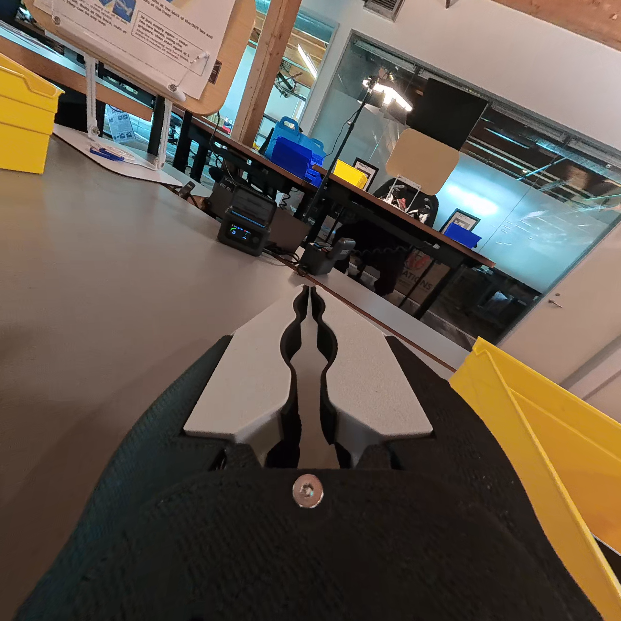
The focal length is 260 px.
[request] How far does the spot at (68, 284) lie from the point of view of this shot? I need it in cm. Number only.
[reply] 20.6
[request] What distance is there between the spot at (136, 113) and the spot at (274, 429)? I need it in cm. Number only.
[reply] 87.9
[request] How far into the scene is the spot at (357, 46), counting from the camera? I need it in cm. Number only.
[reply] 322.0
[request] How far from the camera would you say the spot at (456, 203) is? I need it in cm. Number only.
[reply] 333.9
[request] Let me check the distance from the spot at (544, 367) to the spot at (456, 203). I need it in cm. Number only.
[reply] 245.3
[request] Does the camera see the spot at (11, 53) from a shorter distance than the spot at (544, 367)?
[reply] yes
